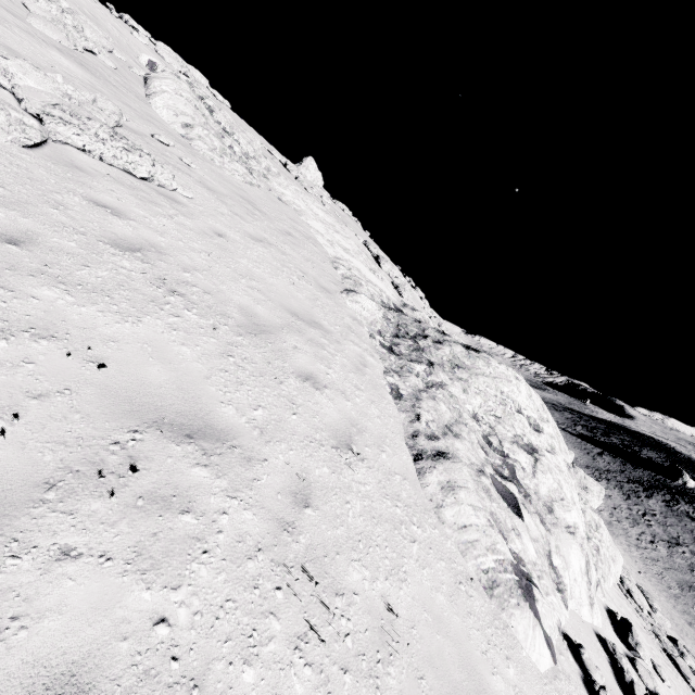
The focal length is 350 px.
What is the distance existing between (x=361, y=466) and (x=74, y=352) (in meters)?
3.62

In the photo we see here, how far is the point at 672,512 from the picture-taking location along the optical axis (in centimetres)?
4512

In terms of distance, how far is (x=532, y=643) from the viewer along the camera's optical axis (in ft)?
15.8

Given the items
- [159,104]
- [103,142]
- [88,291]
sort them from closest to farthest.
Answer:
1. [88,291]
2. [103,142]
3. [159,104]

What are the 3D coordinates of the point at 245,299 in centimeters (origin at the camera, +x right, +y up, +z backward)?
(-183, 87, -626)

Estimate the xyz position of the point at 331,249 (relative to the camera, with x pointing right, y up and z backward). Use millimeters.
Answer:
(-638, 3984, -14086)

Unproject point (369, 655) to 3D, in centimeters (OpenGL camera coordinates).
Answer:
(20, -274, -309)

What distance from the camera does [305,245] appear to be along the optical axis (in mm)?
11977

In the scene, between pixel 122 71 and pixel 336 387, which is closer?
pixel 336 387

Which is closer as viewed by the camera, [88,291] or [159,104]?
[88,291]

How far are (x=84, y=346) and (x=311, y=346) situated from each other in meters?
3.61

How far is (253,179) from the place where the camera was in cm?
1377

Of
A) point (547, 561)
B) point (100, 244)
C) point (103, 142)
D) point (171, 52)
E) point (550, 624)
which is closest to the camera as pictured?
point (100, 244)

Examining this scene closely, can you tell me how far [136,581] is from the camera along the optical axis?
7.54ft

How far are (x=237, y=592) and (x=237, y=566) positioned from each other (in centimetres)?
18

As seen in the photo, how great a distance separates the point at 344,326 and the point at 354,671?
6.46 metres

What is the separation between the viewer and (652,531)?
128 ft

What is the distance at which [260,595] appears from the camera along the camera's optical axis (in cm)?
279

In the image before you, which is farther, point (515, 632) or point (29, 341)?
point (515, 632)

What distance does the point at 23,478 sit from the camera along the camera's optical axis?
2328 mm

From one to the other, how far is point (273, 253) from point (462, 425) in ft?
20.9

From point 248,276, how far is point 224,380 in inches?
135

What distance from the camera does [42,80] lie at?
262 inches
